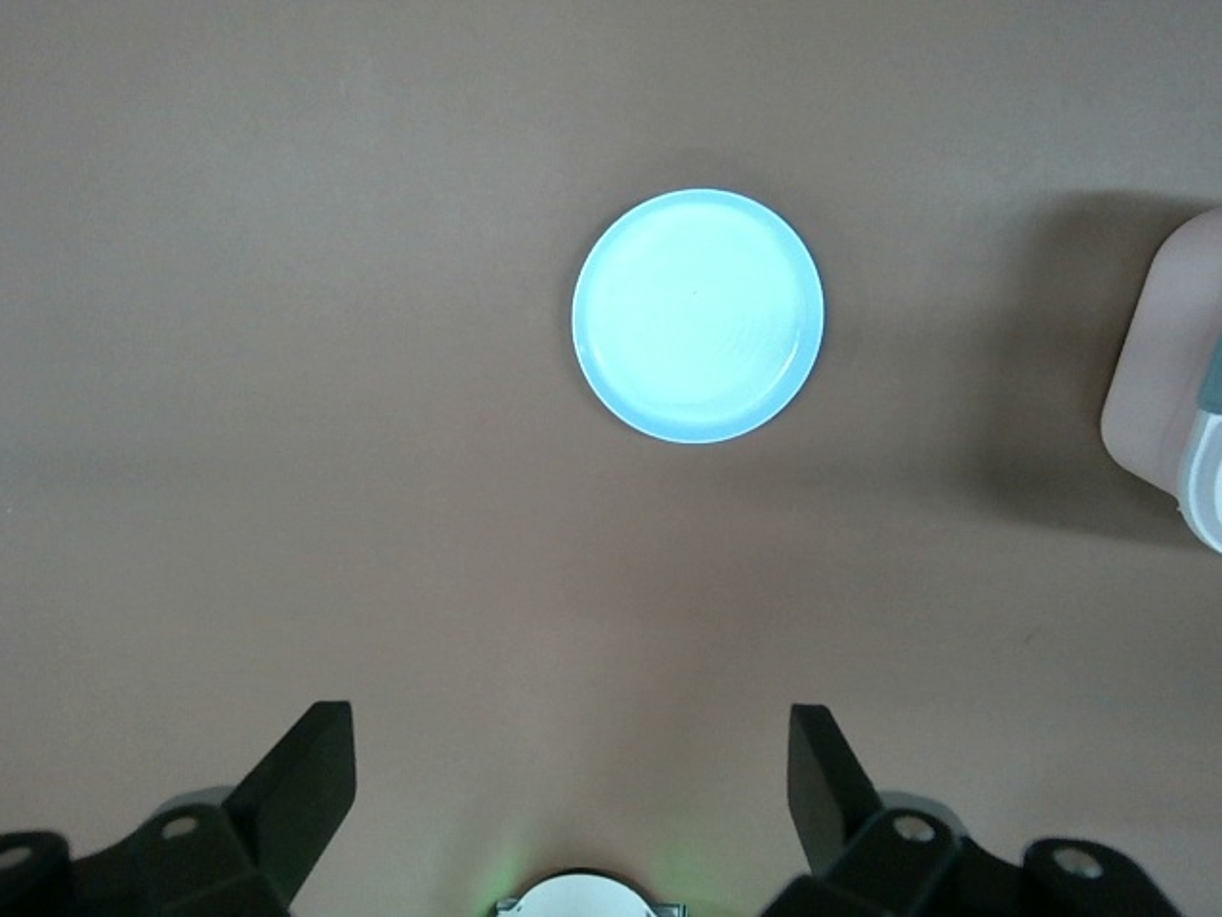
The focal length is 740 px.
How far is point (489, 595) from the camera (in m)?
0.635
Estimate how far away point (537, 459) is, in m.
0.599
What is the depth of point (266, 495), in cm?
62.0
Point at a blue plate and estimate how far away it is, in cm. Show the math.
Position in the image: (697, 300)
Edges: (697, 190), (697, 442)
Apparent span = 442 − 190 = 252 px
Physical span ≈ 18.4 cm
Depth = focal length × physical span / apparent span = 740 × 18.4 / 252 = 54.0 cm
